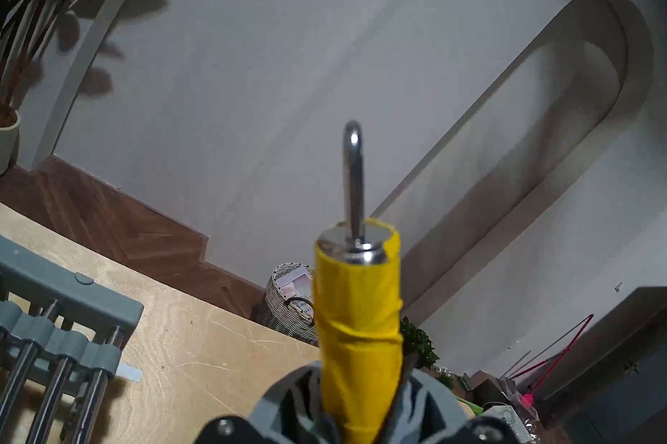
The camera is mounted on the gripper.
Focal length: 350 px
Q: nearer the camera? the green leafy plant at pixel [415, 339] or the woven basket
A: the woven basket
